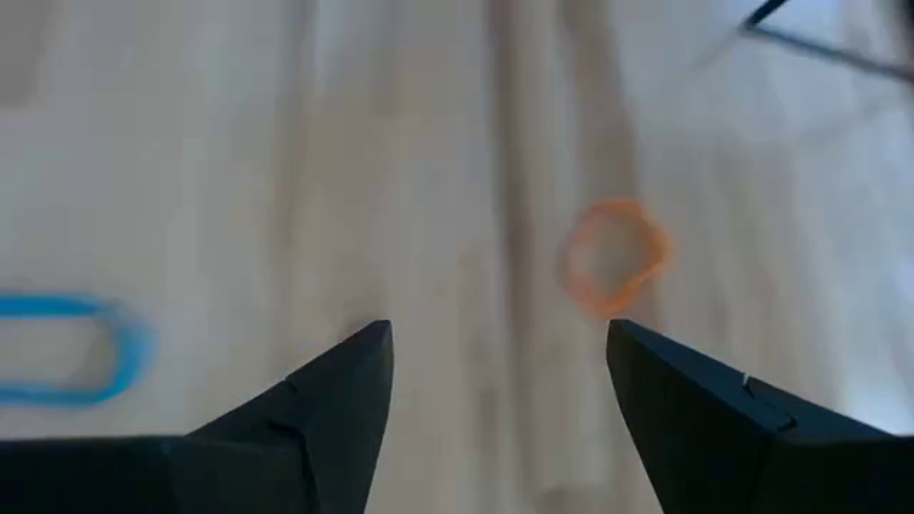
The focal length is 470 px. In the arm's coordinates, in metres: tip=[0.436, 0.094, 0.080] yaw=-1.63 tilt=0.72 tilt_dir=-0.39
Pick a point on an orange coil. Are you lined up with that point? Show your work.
Orange coil: at (604, 306)
Spot straight below the gripper: (433, 366)
Offset right in the picture ≈ 0.085 m
Offset up in the picture ≈ 0.031 m
Picture right, in the arm's axes = (cos(yaw), sin(yaw)) = (cos(-1.63), sin(-1.63)) = (-0.059, -0.998)
Picture up, in the arm's axes = (-sin(yaw), cos(yaw)) = (0.998, -0.059)
Move = offset right × picture right + offset up × picture up = 0.085 × (-0.059, -0.998) + 0.031 × (0.998, -0.059) = (0.026, -0.087) m
Goal = tip + move = (0.436, 0.094) + (0.026, -0.087) = (0.462, 0.007) m
Distance to move = √(0.026² + (-0.087)²) = 0.091 m
Lined up (within 0.02 m)? 0.091 ≥ 0.02, so no
